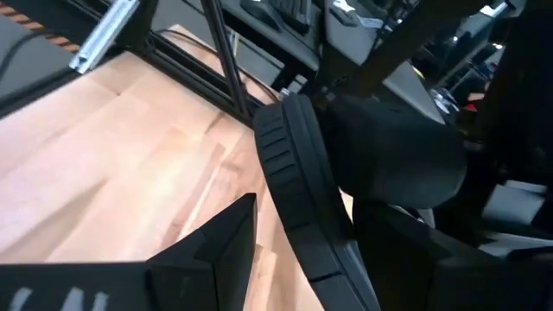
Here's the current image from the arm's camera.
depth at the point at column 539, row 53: 10.9 centimeters
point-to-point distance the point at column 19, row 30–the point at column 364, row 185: 51.4 centimeters
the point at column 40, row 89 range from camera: 34.6 centimeters
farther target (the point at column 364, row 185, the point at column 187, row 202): the point at column 187, row 202
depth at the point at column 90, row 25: 45.2 centimeters
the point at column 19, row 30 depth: 38.0 centimeters
